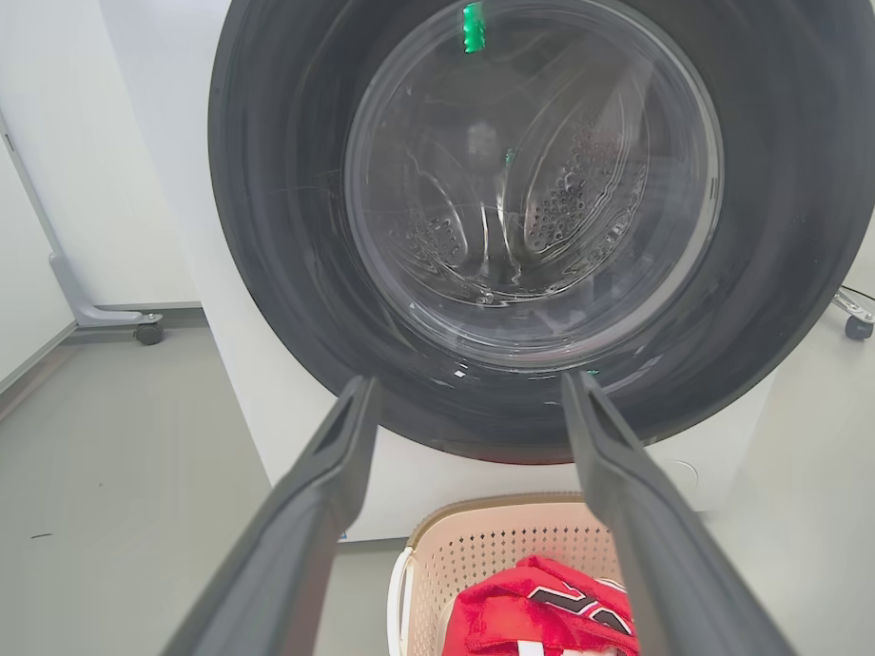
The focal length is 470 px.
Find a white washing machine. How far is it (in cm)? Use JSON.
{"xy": [487, 226], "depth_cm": 45.4}
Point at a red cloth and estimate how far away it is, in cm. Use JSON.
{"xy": [542, 605], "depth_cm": 44.1}
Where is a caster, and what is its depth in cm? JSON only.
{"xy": [859, 329], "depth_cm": 101.3}
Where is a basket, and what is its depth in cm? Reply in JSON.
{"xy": [470, 543], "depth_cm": 51.2}
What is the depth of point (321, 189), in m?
0.382
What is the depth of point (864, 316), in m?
1.005
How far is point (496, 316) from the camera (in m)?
0.479
